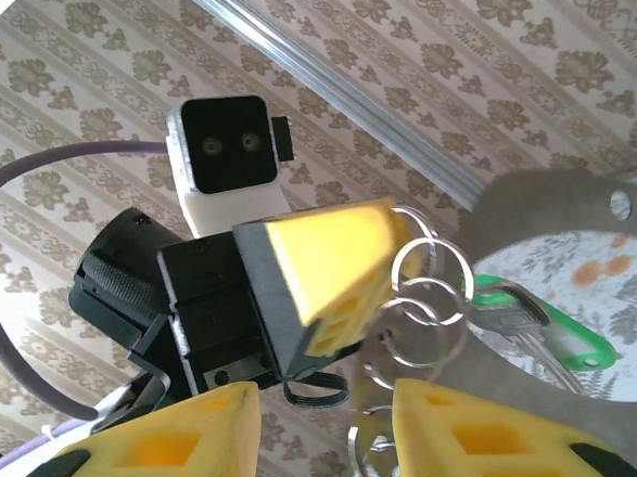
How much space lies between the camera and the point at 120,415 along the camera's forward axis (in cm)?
27.0

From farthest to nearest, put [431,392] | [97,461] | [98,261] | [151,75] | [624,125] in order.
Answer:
[151,75], [624,125], [98,261], [431,392], [97,461]

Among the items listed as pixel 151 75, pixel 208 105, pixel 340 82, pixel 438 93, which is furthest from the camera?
pixel 340 82

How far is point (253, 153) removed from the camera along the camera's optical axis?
195 mm

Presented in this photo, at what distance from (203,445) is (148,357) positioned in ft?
0.662

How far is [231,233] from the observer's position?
7.13 inches

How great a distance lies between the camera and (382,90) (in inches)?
30.82

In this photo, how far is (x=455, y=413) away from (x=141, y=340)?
216mm

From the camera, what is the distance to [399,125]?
0.835 meters

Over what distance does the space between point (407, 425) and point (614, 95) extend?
607 millimetres

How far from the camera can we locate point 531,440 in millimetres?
64

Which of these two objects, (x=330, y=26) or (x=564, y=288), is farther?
(x=330, y=26)

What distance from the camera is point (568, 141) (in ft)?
2.068

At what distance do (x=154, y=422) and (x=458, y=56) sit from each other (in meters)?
0.658

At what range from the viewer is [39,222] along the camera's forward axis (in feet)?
2.282

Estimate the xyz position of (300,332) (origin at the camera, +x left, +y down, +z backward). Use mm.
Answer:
(6, 29, -132)

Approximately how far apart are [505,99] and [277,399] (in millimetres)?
625

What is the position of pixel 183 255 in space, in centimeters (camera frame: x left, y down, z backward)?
(5.4, 0.7, -17.1)

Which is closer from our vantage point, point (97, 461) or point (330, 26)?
point (97, 461)

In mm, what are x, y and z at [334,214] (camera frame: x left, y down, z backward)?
(-5, -7, -126)

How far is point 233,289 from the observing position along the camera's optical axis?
6.90 inches

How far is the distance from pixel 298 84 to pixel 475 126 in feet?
1.128

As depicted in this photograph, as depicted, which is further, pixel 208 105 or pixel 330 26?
pixel 330 26
